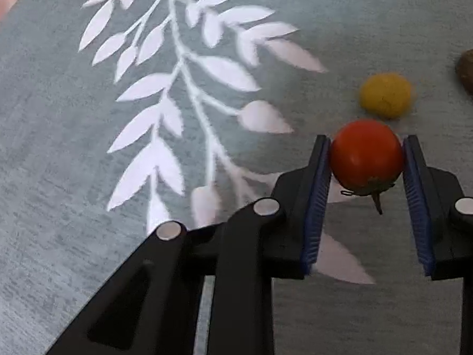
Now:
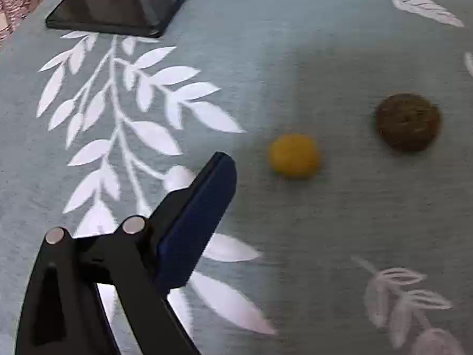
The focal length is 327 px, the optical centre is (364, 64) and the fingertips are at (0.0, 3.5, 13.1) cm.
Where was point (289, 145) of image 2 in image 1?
[386, 83]
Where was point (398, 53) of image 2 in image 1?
[466, 16]
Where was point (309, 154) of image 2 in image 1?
[404, 94]
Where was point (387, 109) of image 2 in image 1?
out of view
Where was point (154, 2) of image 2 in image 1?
out of view
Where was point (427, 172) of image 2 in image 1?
out of view
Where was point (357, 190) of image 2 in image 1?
[445, 133]
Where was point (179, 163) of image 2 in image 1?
[257, 98]
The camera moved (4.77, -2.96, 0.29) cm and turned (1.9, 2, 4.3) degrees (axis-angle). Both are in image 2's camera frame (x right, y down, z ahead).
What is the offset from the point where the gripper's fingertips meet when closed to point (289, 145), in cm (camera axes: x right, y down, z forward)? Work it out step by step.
Match in image 1: (386, 83)
Lens distortion: small
With the camera's turn undone = (386, 83) rotated by (-1.9, -2, -4.3) degrees = (376, 93)
Disparity in x = 376 - 289 = 87 px
Pixels from centre = 376 - 364 = 12 px
Depth = (focal length * move right - pixels from centre * move ahead) / disparity = (327 * 4.77 - 12 * 0.29) / 87 = (1559.79 - 3.48) / 87 = 1556.31 / 87 = 17.9 cm
Right of the camera ~ -4.3 cm
Down from the camera ~ 4.6 cm
From the fingertips = (right, down, depth) - fingertips = (-4.3, 4.6, 17.9) - (0.0, 3.5, 13.1) = (-4.3, 1.1, 4.8) cm
Between the fingers? no
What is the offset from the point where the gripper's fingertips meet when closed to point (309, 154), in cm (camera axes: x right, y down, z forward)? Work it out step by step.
Match in image 1: (404, 94)
Lens distortion: small
With the camera's turn undone = (404, 94) rotated by (-1.9, -2, -4.3) degrees = (395, 102)
Disparity in x = 395 - 309 = 86 px
Pixels from centre = 395 - 364 = 31 px
Depth = (focal length * move right - pixels from centre * move ahead) / disparity = (327 * 4.77 - 31 * 0.29) / 86 = (1559.79 - 8.99) / 86 = 1550.8 / 86 = 18.0 cm
Right of the camera ~ -3.1 cm
Down from the camera ~ 5.2 cm
From the fingertips = (right, down, depth) - fingertips = (-3.1, 5.2, 18.0) - (0.0, 3.5, 13.1) = (-3.1, 1.7, 4.9) cm
Between the fingers? no
